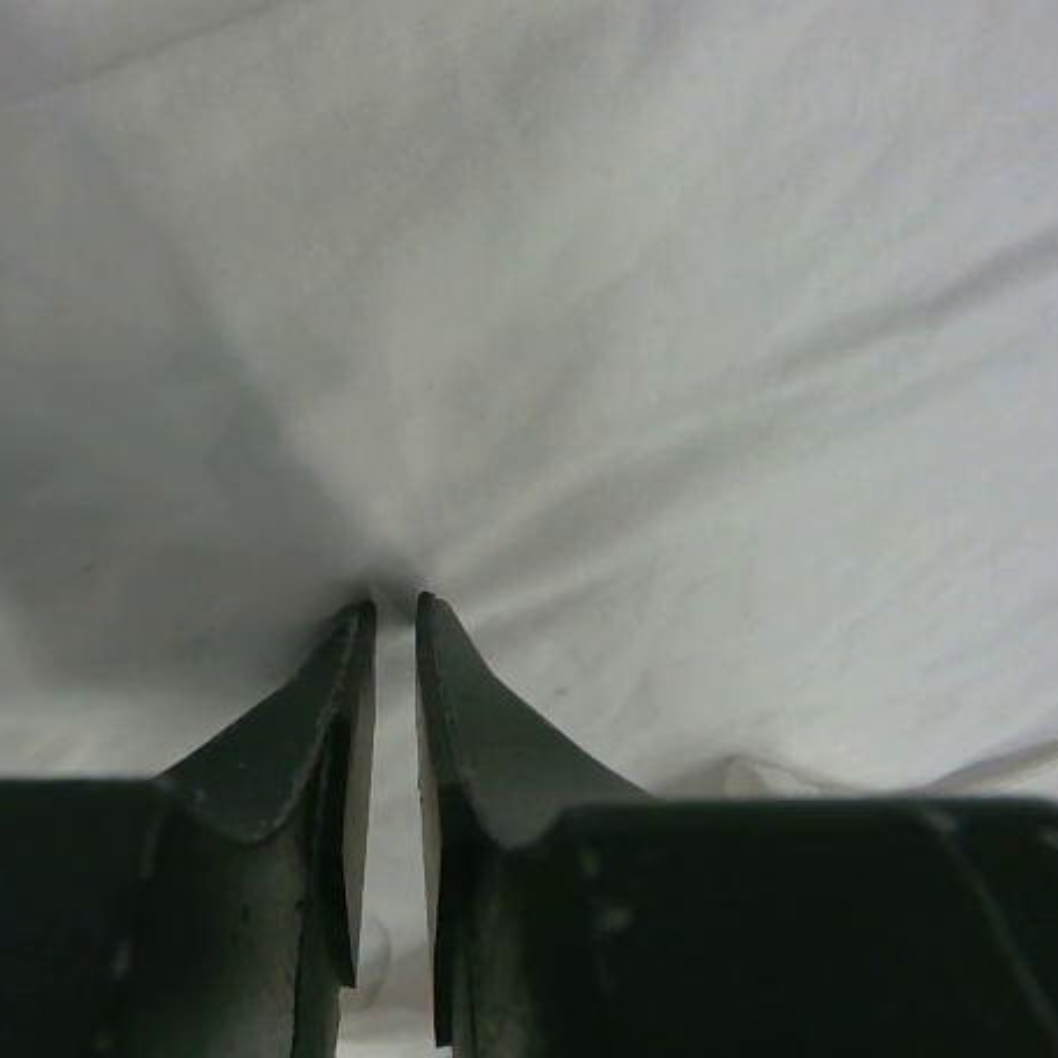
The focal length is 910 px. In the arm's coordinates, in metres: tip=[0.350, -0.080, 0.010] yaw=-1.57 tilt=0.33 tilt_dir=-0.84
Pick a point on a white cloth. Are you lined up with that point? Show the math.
White cloth: at (133, 302)
Going straight down, the gripper lands at: (387, 610)
Offset right in the picture ≈ -0.030 m
Offset up in the picture ≈ 0.060 m
Picture right, in the arm's axes = (cos(yaw), sin(yaw)) = (cos(-1.57), sin(-1.57)) = (0.001, -1.000)
Picture up, in the arm's axes = (-sin(yaw), cos(yaw)) = (1.000, 0.001)
Move = offset right · picture right + offset up · picture up = -0.030 · (0.001, -1.000) + 0.060 · (1.000, 0.001) = (0.060, 0.030) m
New position = tip + move = (0.350, -0.080) + (0.060, 0.030) = (0.410, -0.050) m
Length of the move = √(0.060² + 0.030²) = 0.067 m
Lined up (within 0.02 m)? 0.067 ≥ 0.02, so no
